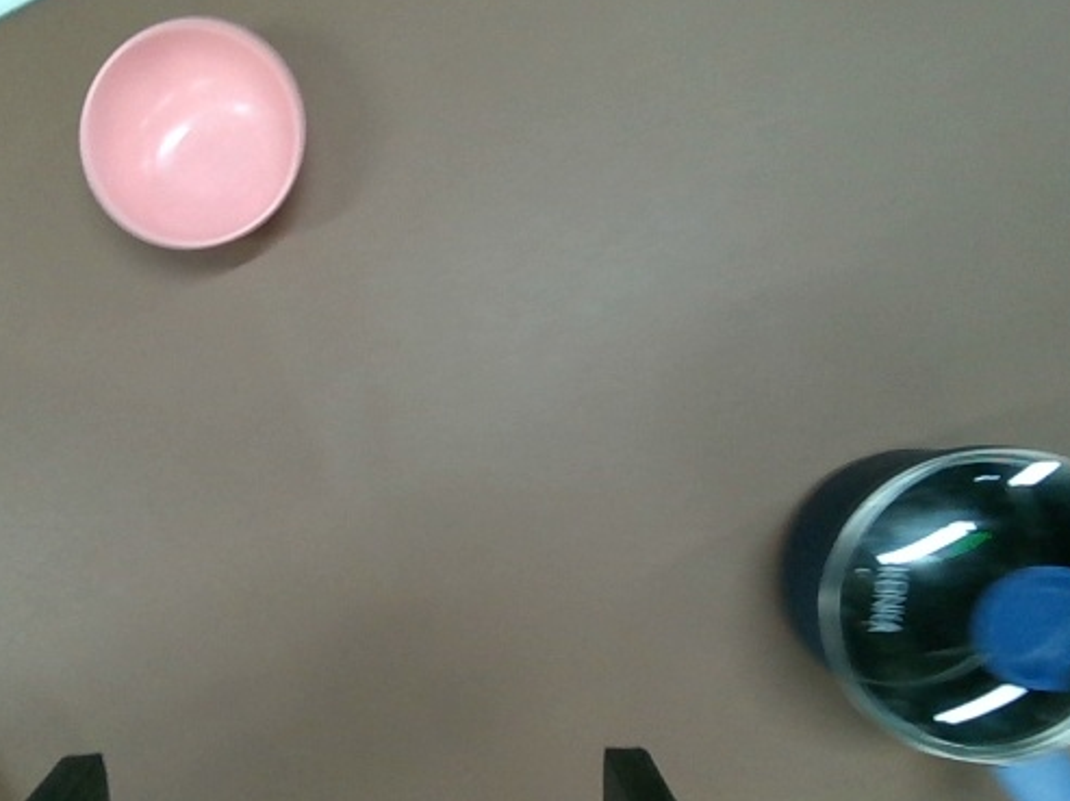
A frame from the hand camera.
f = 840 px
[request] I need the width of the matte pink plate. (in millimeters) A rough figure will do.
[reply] Approximately 135 mm
